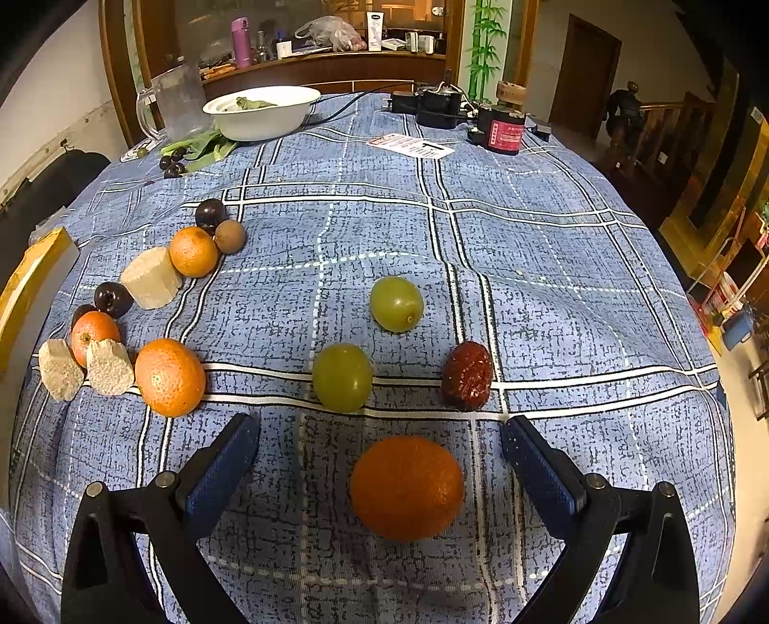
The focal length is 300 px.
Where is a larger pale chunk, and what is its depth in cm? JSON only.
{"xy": [151, 277], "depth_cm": 13.2}
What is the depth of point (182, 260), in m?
0.143
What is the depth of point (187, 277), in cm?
15.5
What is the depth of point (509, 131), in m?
0.254
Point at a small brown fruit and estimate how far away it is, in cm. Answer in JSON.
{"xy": [229, 236], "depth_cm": 16.3}
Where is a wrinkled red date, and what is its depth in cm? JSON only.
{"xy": [466, 369], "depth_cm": 11.0}
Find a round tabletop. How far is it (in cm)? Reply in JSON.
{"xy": [552, 269], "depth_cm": 16.6}
